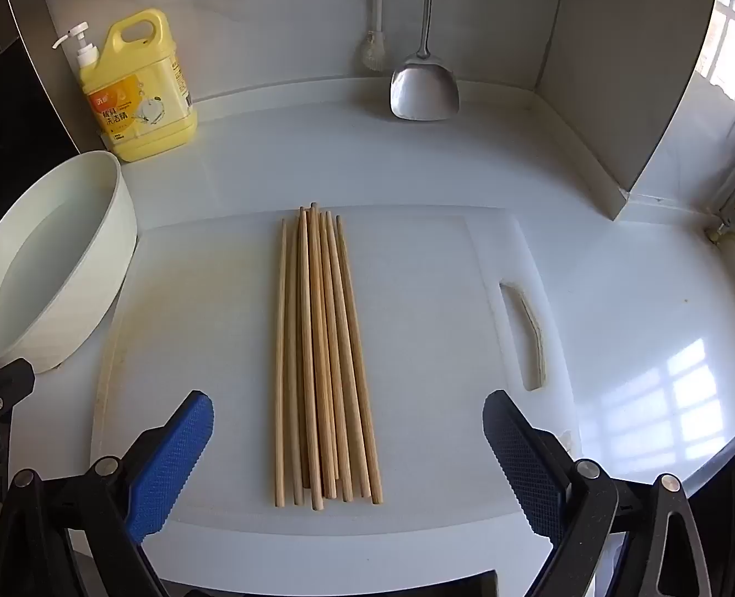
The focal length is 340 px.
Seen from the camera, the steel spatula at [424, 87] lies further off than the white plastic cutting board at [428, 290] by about 10.5 cm.
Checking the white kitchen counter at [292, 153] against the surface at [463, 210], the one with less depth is the surface at [463, 210].
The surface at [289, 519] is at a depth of 18.1 cm.
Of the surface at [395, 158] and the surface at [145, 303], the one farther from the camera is the surface at [395, 158].
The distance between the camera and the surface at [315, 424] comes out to 20.5 cm.
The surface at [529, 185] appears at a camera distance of 36.2 cm.
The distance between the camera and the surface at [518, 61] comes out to 40.6 cm.
